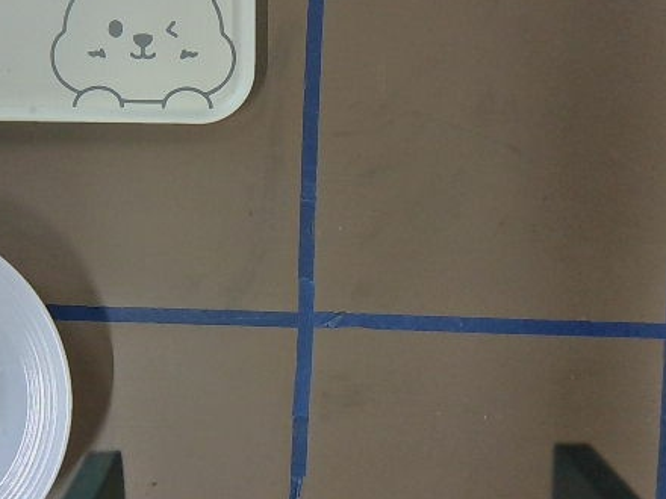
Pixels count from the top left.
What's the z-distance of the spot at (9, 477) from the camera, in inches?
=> It's about 16.6 inches away.
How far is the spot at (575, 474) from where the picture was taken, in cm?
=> 14.1 centimeters.
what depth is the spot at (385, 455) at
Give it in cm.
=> Around 46.5 centimeters.
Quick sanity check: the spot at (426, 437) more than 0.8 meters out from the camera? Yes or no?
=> no
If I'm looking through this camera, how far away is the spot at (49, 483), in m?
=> The depth is 0.419 meters.
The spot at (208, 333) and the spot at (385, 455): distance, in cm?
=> roughly 13.9 centimeters
